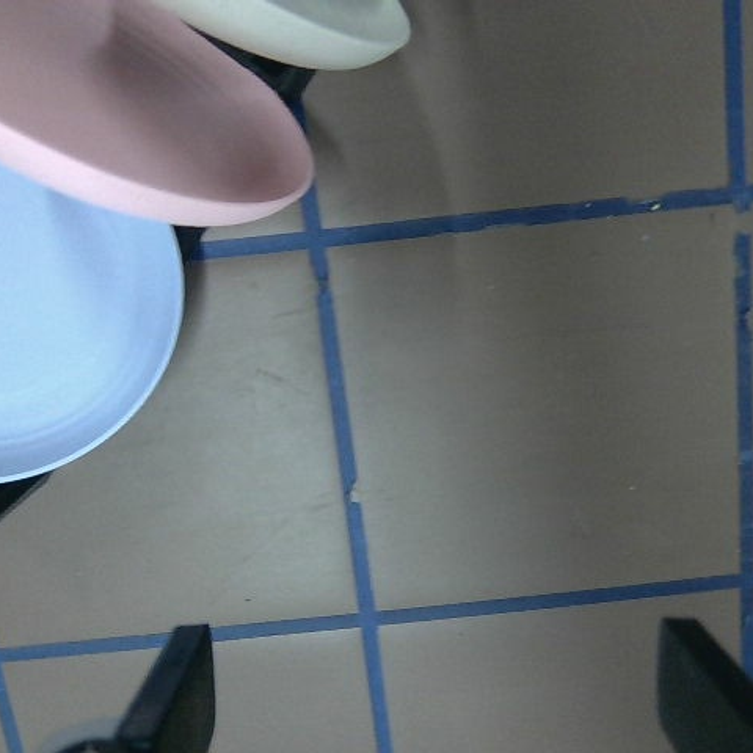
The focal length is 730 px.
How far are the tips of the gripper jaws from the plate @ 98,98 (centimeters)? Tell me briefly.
Straight-line range from the fingertips to the plate @ 98,98: 22.7cm.
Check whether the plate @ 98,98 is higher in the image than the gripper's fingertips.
Yes.
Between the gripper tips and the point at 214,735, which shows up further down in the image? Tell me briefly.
In the image, the point at 214,735 appears further down.
